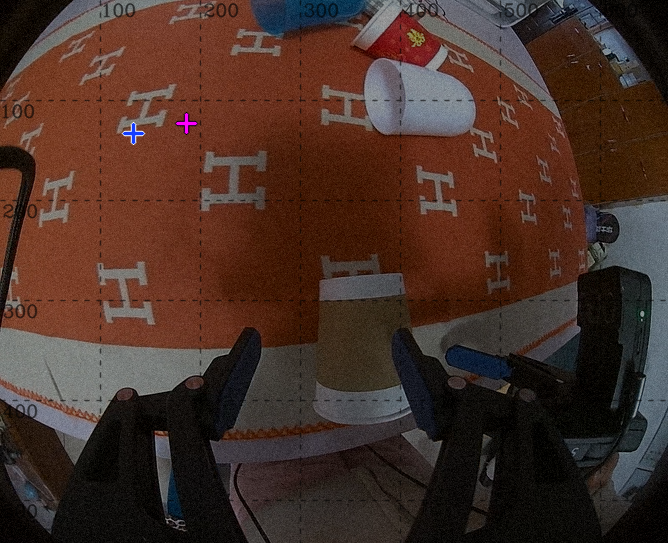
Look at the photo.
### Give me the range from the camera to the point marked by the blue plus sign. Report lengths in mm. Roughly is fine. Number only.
147

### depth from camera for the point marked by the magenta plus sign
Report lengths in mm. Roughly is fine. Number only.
161

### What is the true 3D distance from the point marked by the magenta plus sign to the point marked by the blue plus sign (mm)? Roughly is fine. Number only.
50

